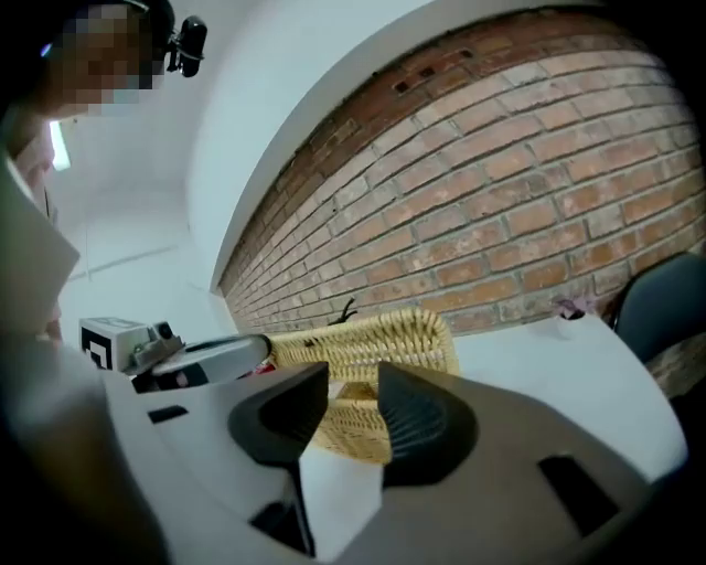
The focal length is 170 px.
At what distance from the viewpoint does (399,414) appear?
0.078 m

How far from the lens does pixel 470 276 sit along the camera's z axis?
1.043 ft

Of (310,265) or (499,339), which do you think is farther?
(310,265)

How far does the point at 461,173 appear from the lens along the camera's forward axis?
27.0cm

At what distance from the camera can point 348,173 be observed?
413mm

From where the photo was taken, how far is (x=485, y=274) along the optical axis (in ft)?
0.975

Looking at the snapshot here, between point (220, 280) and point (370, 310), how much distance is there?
6.093 feet

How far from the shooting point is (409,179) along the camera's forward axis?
0.333m

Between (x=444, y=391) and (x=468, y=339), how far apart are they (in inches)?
14.51

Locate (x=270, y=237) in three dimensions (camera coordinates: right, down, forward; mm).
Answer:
(-379, -198, 710)

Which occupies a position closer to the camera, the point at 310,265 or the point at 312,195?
the point at 312,195

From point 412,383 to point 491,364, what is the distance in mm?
295

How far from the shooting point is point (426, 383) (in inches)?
2.75

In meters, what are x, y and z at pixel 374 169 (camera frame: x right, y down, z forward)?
(0.053, -0.278, 0.370)

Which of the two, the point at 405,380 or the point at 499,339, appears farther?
the point at 499,339

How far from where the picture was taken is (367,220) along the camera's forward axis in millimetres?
423

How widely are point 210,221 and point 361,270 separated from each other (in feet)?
3.363

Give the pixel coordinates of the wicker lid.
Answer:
(375, 337)
